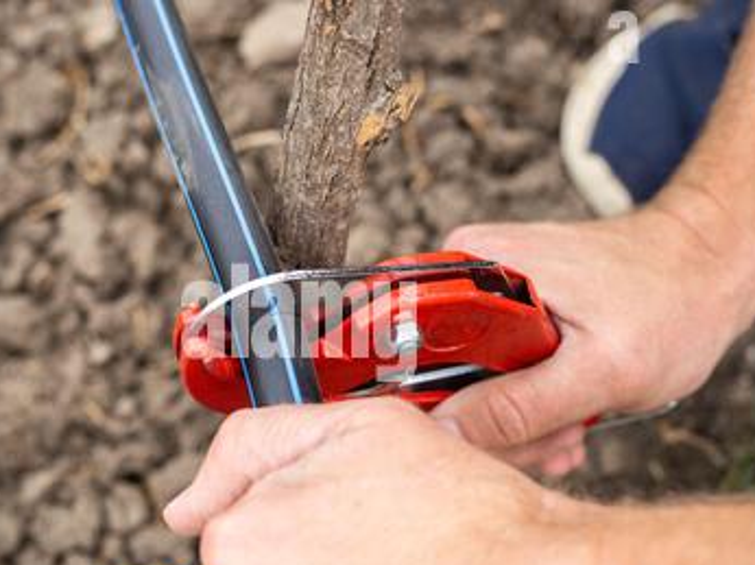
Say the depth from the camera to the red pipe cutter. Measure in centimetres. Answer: 55.2 cm
